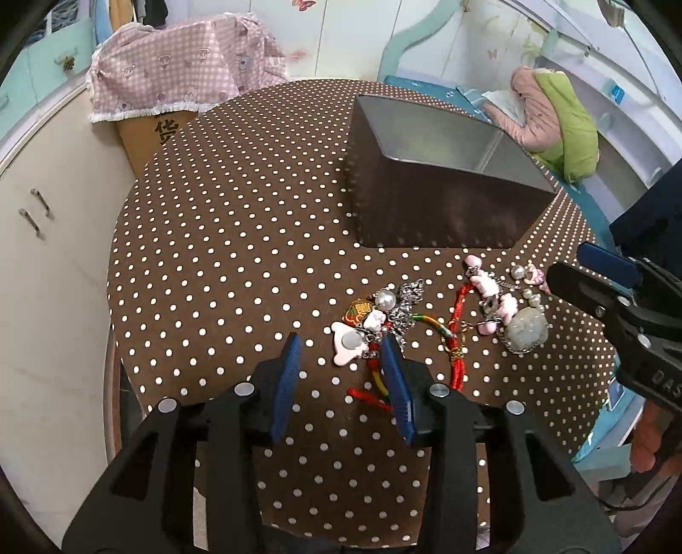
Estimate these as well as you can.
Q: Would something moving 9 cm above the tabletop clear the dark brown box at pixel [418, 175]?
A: yes
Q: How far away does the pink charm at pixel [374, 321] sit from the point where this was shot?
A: 13 cm
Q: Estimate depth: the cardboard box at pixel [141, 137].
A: 67 cm
